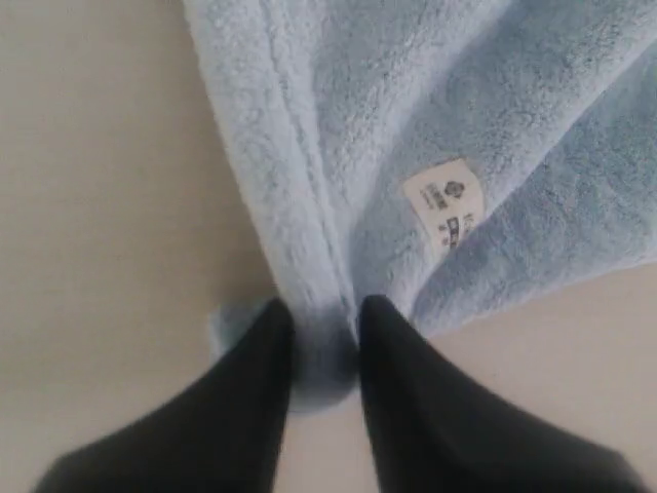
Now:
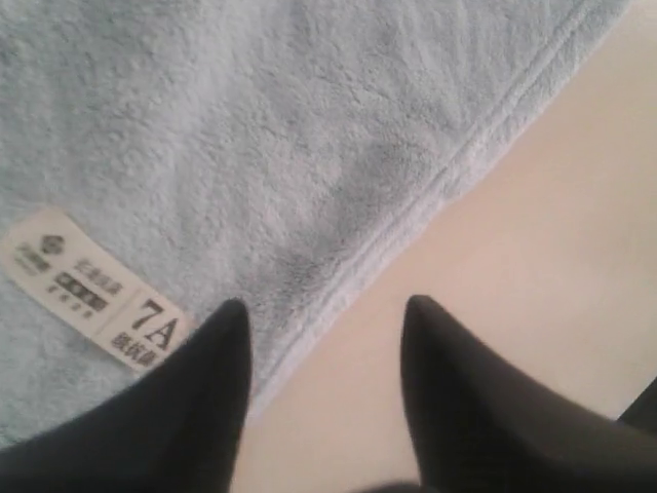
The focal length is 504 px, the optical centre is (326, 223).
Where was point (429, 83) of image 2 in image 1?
out of view
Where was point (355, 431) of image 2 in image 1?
[620, 380]
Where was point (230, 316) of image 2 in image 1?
on the gripper
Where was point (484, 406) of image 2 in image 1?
on the gripper
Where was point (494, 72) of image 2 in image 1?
out of view
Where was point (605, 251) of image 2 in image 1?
out of view
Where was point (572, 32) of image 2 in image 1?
out of view
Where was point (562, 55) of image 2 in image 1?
out of view
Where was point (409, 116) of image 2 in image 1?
out of view
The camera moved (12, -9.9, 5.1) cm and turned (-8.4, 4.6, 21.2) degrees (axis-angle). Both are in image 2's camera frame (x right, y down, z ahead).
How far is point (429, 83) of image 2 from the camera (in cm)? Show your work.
Match in image 1: out of view, so can't triangulate
Depth by eye ≈ 19.4 cm
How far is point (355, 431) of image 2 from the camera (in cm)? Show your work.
Match in image 1: (620, 380)
Lens distortion: small
With the camera's turn undone = (620, 380) rotated by (8.4, -4.6, -21.2) degrees = (585, 197)
Parallax in y = 197 − 431 = -234 px
Pixels from centre = 197 − 223 = -26 px
Depth = (focal length × move down − pixels from centre × move ahead) ÷ parallax = (504 × (-9.9) − (-26) × 5.1) ÷ (-234) = (-4989.6 − (-132.6)) ÷ (-234) = -4857 ÷ (-234) = 20.8 cm
